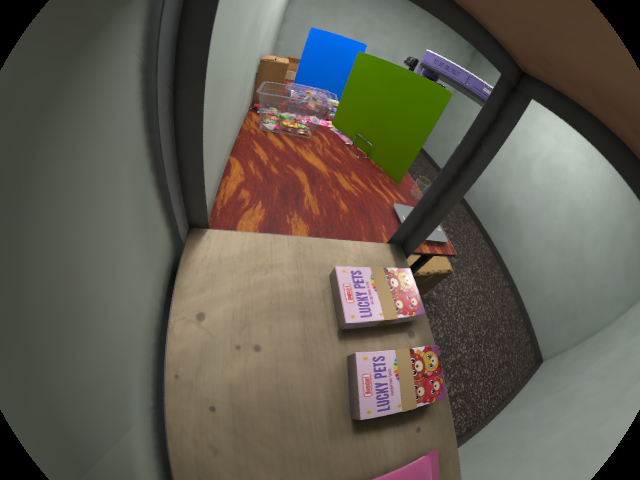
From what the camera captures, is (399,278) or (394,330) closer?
(394,330)

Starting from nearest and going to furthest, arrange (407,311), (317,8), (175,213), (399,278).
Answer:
1. (175,213)
2. (407,311)
3. (399,278)
4. (317,8)

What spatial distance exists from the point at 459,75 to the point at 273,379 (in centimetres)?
188.0

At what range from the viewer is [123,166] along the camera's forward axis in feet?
0.398

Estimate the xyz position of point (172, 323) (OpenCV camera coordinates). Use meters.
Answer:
(-0.181, 0.102, 0.211)

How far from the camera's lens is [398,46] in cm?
228.5

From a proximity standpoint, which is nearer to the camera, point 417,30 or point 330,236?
point 330,236

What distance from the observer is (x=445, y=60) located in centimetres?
100.7

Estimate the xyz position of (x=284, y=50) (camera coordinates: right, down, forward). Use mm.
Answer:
(-510, -2723, 2273)

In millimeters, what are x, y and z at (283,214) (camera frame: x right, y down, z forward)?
(-102, -71, 601)

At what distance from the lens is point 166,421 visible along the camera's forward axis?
13.6 cm

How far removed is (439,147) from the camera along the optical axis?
11.211ft

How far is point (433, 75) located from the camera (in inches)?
48.99

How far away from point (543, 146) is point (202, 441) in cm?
353.5

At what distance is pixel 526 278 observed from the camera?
182.8 cm

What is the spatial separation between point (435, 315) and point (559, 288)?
1.844m

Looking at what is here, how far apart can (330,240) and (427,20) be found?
13.374ft

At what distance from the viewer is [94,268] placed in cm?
9.5

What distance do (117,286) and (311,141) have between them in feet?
3.191

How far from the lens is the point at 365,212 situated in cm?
71.9

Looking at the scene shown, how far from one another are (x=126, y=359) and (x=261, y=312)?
0.174 metres

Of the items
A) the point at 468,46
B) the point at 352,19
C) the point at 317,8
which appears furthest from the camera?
the point at 468,46

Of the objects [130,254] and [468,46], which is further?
[468,46]
